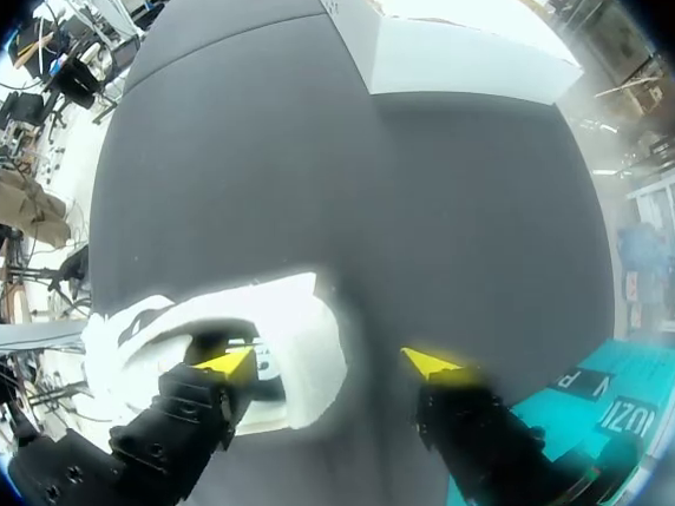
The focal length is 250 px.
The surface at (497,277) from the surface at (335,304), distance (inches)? About 5.8 in.
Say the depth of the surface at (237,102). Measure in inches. It's roughly 8.7 in from the lens.
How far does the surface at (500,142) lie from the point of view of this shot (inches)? That's 8.1 in.
